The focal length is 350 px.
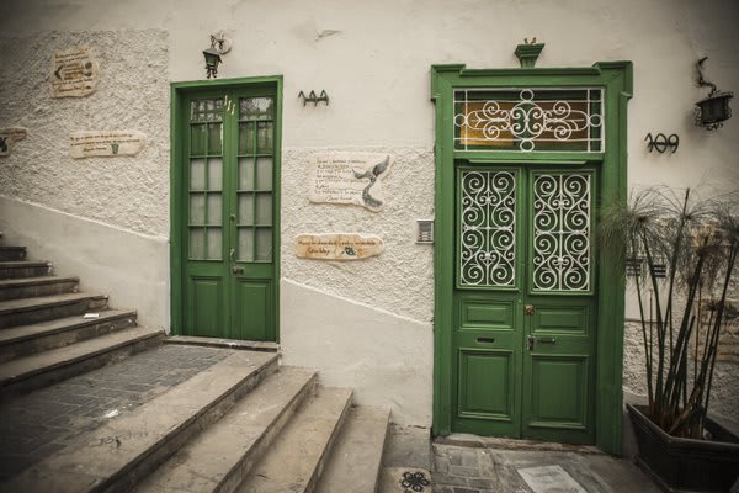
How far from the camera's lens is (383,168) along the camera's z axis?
3.72 meters

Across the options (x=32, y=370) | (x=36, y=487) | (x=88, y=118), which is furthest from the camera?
(x=88, y=118)

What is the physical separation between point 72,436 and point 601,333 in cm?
448

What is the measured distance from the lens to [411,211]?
3691mm

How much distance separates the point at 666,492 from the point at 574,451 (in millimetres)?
735

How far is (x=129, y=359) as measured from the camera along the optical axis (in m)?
3.49

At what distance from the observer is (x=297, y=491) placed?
224cm

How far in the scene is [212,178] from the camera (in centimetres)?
419

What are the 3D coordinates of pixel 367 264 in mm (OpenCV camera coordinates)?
(-20, 193, 3752)

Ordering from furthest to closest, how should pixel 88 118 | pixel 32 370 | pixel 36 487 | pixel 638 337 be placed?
1. pixel 88 118
2. pixel 638 337
3. pixel 32 370
4. pixel 36 487

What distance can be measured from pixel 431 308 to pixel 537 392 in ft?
4.75

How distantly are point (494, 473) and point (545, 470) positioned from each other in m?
0.50

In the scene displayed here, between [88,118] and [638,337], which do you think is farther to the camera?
[88,118]

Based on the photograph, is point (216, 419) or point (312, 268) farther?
point (312, 268)

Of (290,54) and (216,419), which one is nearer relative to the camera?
(216,419)

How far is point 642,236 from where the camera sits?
9.86ft

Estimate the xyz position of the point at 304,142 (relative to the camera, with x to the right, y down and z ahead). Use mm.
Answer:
(-714, -1148, 3822)

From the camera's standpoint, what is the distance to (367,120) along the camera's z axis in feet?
12.3

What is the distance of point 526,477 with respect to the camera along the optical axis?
10.1 feet

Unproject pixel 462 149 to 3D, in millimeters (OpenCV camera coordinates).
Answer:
(994, -1033, 3701)

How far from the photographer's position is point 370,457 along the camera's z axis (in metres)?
2.86

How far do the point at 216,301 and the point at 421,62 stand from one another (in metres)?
3.58

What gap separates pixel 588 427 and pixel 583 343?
877mm
